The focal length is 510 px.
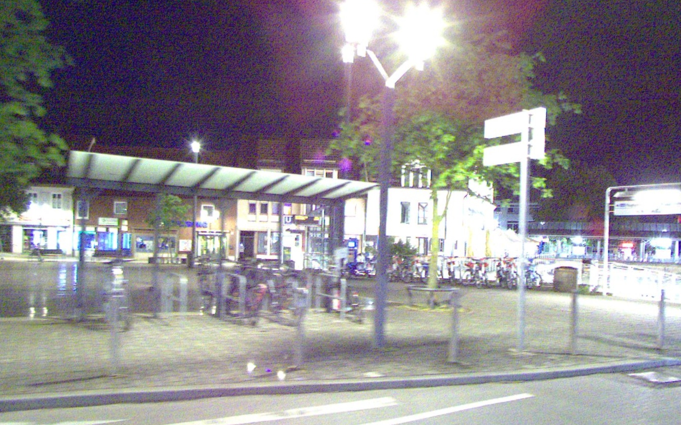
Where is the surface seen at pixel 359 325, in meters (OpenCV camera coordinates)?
(0.31, 1.83, 8.51)

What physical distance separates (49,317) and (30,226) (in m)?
51.3

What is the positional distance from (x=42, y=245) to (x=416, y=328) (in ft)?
121

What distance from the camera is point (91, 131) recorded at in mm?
50820

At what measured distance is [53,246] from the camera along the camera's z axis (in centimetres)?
3710

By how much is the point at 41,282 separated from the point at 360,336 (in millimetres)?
11425

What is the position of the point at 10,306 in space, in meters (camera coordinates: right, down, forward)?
(-6.23, 1.70, 9.17)

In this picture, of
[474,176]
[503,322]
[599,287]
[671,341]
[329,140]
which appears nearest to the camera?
[671,341]

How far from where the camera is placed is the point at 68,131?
5048 centimetres

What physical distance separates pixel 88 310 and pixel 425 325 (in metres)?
6.04

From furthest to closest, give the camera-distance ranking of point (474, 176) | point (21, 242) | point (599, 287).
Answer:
point (21, 242), point (599, 287), point (474, 176)

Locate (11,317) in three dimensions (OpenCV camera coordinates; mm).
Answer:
(-5301, 1622, 7815)

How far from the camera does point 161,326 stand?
766 cm

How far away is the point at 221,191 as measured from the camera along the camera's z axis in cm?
952

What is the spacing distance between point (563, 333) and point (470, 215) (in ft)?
148

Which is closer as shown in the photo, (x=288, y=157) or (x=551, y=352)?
(x=551, y=352)

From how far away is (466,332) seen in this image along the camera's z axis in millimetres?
8212

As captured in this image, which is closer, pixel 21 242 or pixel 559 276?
pixel 559 276

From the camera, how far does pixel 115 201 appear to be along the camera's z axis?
46.7 meters

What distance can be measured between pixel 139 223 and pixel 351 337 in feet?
142

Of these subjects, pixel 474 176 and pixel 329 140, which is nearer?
pixel 474 176

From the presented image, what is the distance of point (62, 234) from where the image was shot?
46.1m

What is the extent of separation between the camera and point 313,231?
3466cm
